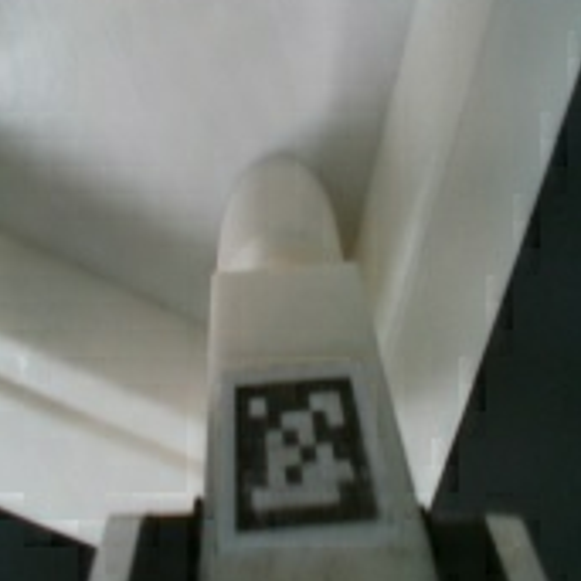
closest to cam between the spot at pixel (198, 56) and the spot at pixel (511, 134)? the spot at pixel (511, 134)
What's the z-distance of the spot at pixel (283, 15) from the camera? about 13.0 centimetres
Quick check: how far is the spot at pixel (171, 117) from the spot at pixel (283, 15)? about 3.2 centimetres
How distant is the spot at pixel (480, 15) from the spot at pixel (198, 56)? about 6.6 centimetres
What's the distance from my viewpoint to the spot at pixel (171, 117)? about 13.6 centimetres
